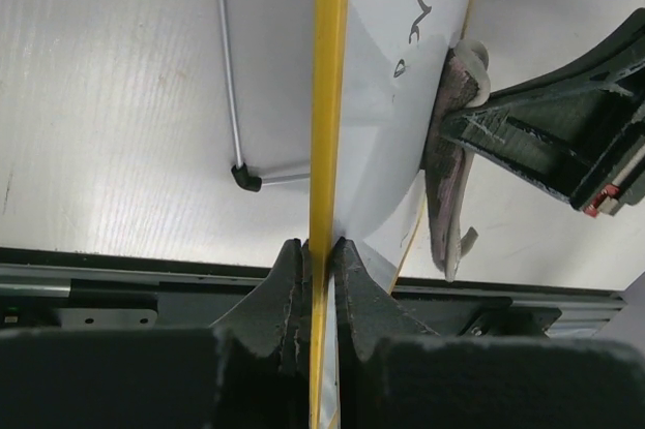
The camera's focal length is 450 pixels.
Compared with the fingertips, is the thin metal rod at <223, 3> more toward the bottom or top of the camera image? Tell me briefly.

The thin metal rod at <223, 3> is nearer the top of the camera image than the fingertips.

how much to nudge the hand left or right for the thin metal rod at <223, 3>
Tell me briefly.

Maybe 57 millimetres left.

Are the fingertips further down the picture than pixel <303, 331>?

No.

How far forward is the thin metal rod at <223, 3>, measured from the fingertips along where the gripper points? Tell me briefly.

146 millimetres along the approach axis.

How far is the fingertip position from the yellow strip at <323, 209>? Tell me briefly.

It measures 40 millimetres.

